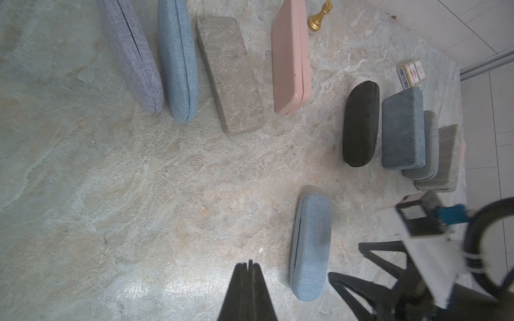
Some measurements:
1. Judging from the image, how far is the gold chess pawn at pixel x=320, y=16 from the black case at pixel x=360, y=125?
approx. 218 millimeters
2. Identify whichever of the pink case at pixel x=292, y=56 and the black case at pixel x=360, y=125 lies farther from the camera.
the black case
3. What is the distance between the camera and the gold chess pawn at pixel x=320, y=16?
approx. 355 millimeters
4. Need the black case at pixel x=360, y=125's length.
approx. 160 millimeters
